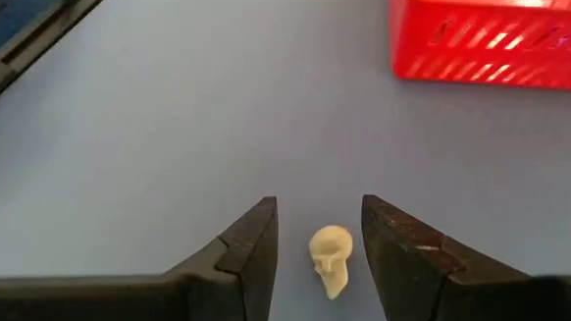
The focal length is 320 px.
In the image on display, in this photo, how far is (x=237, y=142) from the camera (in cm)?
14.3

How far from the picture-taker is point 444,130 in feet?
0.47

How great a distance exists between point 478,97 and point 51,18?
0.715ft

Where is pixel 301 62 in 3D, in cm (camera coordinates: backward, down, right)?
(-15.9, -4.9, 0.8)

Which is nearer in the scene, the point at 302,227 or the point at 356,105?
the point at 302,227

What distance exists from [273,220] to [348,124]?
0.07 meters

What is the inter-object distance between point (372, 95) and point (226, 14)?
0.292 feet

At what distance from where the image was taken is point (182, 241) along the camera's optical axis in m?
0.13

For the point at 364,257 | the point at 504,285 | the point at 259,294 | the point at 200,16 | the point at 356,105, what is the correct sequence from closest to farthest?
the point at 504,285, the point at 259,294, the point at 364,257, the point at 356,105, the point at 200,16

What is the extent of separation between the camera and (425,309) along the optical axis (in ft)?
0.22

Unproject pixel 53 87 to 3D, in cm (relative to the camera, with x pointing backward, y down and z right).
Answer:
(-15.6, -3.5, -11.2)

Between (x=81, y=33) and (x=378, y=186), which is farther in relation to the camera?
(x=81, y=33)

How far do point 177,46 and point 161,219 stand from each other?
0.09 metres

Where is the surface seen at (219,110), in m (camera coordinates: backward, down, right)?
(-0.149, -0.023, -0.031)

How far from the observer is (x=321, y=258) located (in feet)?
0.38

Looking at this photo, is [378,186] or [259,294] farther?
[378,186]

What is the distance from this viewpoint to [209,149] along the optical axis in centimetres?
14.2

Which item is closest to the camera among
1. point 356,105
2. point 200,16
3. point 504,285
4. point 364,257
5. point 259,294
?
point 504,285

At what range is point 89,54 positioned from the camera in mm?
163

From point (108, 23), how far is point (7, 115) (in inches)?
2.60

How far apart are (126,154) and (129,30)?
71 mm

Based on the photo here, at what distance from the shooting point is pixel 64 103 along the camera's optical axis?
153mm

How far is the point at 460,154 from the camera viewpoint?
139 millimetres
